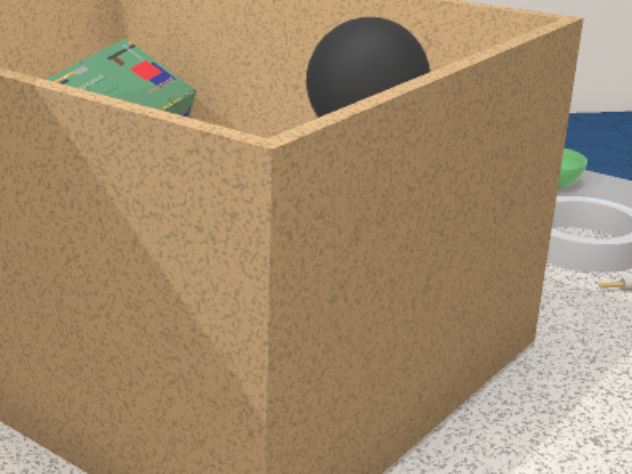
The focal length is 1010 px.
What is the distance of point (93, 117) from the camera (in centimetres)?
45.5

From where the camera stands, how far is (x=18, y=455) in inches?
22.24

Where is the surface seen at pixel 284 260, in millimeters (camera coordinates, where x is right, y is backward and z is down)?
(-13, -428, 10)

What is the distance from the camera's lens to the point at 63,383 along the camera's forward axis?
21.25 inches

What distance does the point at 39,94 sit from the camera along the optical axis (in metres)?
0.473

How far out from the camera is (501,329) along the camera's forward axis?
657 millimetres

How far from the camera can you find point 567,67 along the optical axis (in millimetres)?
624

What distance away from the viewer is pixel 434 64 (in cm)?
68.0

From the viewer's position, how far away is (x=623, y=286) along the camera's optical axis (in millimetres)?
786

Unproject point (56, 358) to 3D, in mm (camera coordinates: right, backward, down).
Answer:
(-140, -536, 66)

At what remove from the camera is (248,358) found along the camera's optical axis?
1.460 feet
